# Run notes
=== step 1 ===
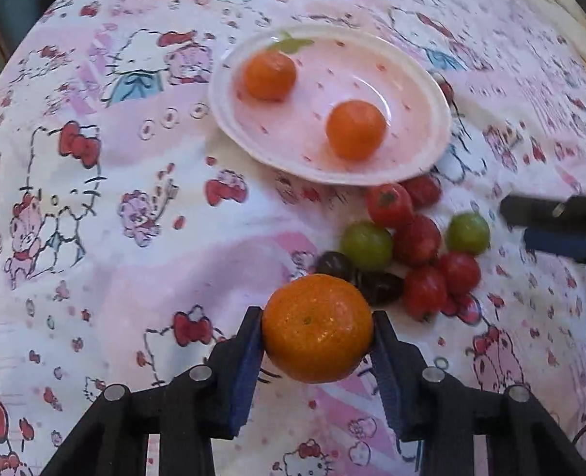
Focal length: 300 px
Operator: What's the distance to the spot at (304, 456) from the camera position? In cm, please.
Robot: 12.1 cm
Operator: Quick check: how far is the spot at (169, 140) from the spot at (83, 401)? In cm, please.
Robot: 18.7 cm
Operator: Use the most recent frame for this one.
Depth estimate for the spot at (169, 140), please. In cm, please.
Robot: 20.2 cm
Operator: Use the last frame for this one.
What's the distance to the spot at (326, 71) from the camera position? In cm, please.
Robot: 25.3 cm
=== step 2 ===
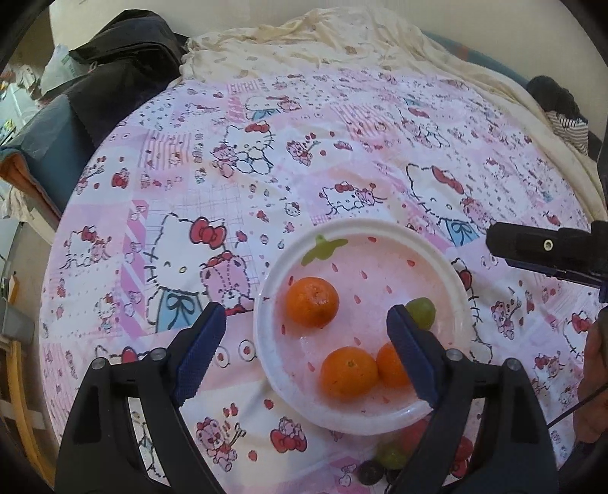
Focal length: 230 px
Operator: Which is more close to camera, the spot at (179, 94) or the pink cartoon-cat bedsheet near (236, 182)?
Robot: The pink cartoon-cat bedsheet near (236, 182)
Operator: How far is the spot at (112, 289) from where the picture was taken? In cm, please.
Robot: 16.8 cm
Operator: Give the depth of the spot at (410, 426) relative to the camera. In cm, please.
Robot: 13.7 cm
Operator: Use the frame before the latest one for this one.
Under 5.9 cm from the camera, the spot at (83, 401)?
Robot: Nope
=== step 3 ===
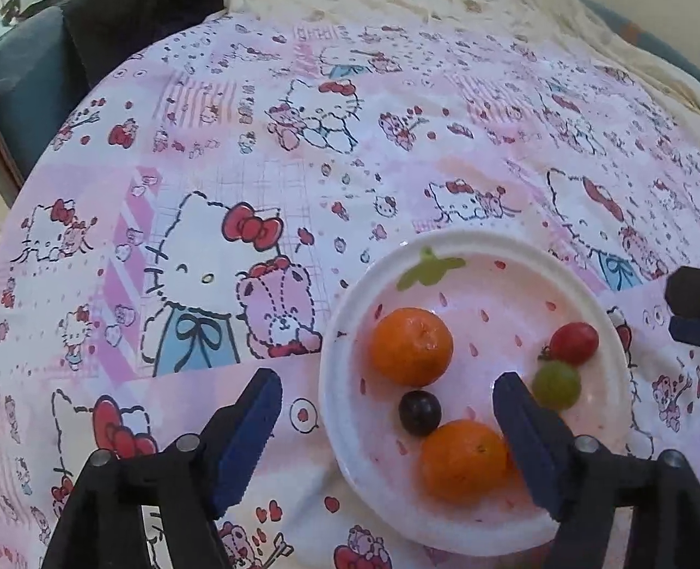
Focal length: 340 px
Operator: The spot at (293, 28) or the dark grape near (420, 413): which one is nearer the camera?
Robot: The dark grape near (420, 413)
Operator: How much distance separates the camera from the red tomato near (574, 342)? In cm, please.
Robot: 17.3 cm
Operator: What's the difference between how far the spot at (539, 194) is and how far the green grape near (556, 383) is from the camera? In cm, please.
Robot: 9.1 cm
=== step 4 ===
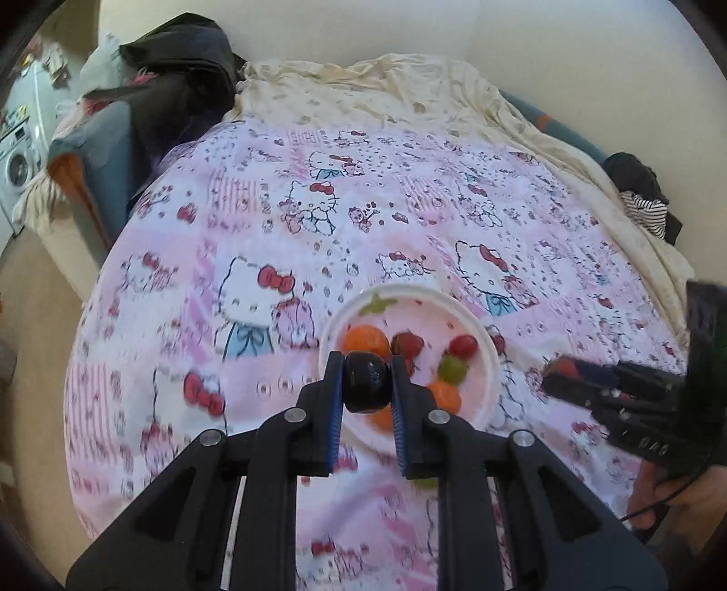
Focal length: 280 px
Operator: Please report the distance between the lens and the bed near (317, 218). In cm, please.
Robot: 39.8 cm
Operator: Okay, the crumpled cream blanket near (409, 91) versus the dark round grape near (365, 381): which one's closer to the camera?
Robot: The dark round grape
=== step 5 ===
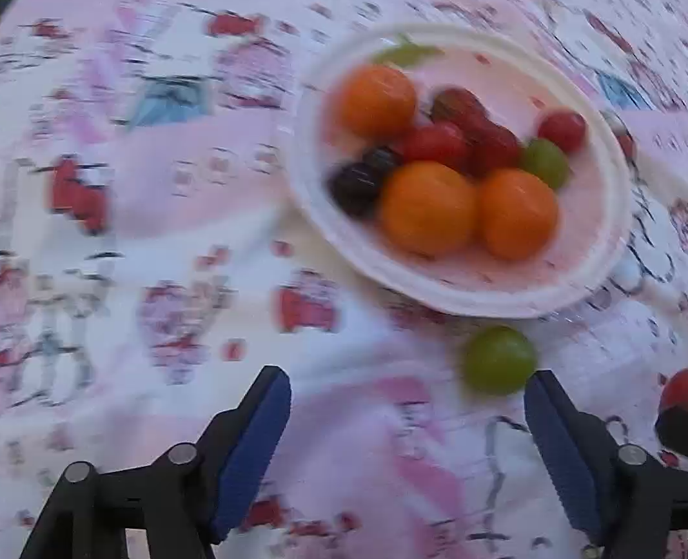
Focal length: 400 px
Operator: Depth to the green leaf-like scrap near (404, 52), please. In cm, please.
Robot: 22.1 cm
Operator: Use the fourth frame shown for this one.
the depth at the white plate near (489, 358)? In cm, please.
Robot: 29.4 cm
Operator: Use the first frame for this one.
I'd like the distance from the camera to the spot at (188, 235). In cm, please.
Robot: 17.0 cm
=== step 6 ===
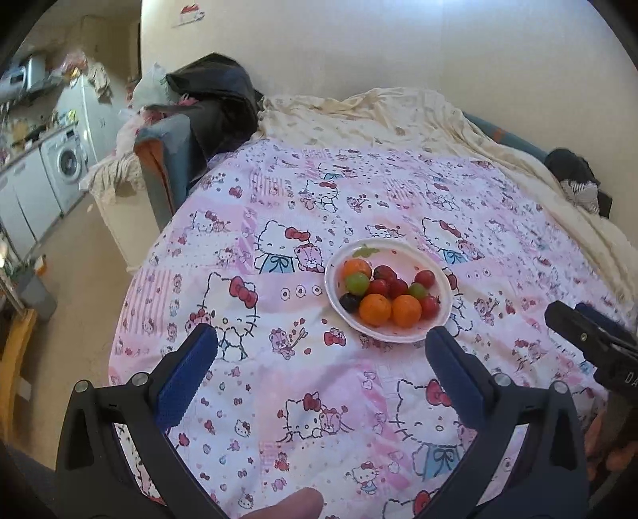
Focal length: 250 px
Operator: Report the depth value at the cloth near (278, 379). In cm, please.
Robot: 23.6 cm
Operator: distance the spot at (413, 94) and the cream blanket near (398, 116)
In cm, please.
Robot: 26.9 cm
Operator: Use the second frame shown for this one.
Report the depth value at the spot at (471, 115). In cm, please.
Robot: 43.8 cm
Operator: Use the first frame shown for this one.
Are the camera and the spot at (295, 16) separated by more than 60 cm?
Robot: Nope
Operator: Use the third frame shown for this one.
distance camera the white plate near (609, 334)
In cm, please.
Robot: 17.7 cm
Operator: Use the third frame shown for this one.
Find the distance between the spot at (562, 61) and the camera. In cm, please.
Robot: 52.3 cm
